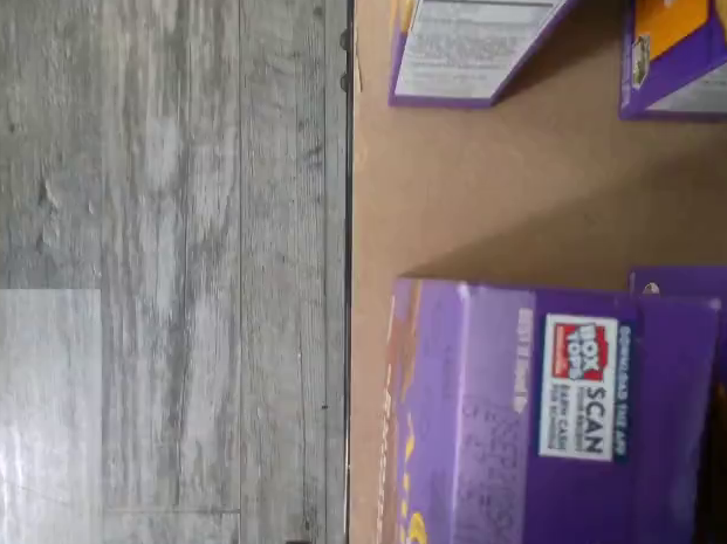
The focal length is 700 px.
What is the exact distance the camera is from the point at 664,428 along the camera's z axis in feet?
0.41

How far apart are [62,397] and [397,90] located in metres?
0.25

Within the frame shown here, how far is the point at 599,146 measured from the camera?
32.4 centimetres

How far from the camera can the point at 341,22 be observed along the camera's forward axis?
0.40 metres

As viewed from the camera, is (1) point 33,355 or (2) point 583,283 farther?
(1) point 33,355

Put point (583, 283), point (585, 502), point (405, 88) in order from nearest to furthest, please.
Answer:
1. point (585, 502)
2. point (405, 88)
3. point (583, 283)

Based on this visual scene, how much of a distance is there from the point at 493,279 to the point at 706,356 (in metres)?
0.20

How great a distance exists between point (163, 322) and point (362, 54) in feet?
0.59

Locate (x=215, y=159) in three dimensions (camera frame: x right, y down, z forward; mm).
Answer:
(-82, -62, 394)

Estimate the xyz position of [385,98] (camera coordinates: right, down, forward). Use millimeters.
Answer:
(10, -80, 326)

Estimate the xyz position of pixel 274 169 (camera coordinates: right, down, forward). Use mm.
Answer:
(-50, -57, 394)

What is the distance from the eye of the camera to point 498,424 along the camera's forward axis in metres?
0.12

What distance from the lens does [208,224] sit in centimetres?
39.3

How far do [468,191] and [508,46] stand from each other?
9.7cm

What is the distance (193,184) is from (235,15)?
0.10m

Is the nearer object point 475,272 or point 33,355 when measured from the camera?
point 475,272

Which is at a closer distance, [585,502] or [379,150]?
[585,502]

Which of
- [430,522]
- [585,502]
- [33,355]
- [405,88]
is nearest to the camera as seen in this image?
[585,502]

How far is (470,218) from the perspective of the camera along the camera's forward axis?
12.80 inches

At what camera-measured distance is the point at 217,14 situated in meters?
0.39

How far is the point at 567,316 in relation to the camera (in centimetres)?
12.4

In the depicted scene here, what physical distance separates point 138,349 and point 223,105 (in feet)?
0.47

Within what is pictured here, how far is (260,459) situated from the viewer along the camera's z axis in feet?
1.29
